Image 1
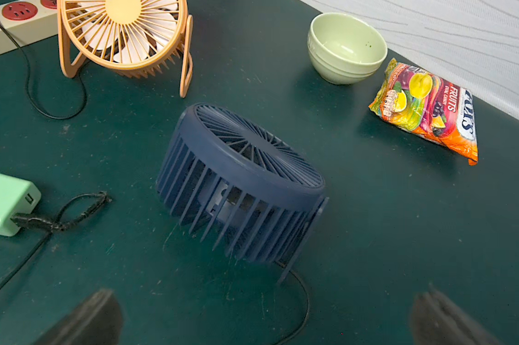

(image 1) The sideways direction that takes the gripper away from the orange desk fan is right.
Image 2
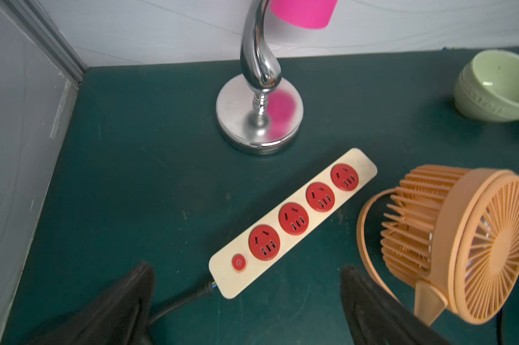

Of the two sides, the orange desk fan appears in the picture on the right.
